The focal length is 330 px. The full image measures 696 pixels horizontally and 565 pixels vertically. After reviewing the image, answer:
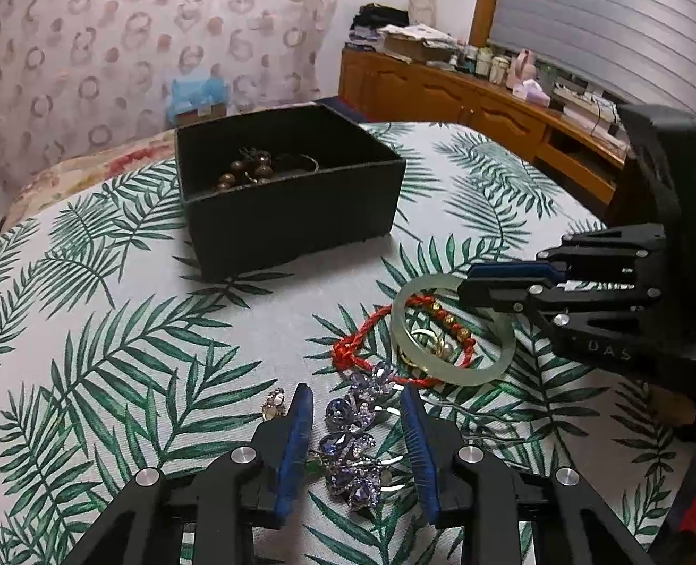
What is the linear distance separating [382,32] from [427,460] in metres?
2.102

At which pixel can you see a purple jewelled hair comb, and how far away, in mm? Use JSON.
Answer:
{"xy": [350, 439], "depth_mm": 116}

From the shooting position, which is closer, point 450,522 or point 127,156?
point 450,522

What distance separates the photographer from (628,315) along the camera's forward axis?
10.3cm

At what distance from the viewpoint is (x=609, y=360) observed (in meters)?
0.101

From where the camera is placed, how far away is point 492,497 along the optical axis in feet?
0.182

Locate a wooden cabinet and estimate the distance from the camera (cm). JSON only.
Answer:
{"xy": [465, 104], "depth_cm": 129.1}

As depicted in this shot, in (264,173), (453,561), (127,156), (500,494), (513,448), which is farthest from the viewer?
(127,156)

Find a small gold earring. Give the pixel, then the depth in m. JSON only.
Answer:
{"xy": [273, 404], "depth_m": 0.131}

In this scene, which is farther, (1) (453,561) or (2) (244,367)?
(2) (244,367)

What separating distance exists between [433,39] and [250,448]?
1870mm

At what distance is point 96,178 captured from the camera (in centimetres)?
83.6

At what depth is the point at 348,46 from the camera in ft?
6.010

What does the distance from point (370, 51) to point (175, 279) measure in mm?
2139

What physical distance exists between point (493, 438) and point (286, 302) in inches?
4.99

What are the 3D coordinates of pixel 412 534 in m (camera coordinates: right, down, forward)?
(0.025, 0.098, 0.098)

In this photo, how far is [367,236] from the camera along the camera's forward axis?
0.707ft

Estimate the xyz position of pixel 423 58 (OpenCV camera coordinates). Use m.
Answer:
(0.377, -1.190, 1.389)

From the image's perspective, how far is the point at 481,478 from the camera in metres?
0.063

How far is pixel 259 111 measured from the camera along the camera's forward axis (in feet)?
0.768
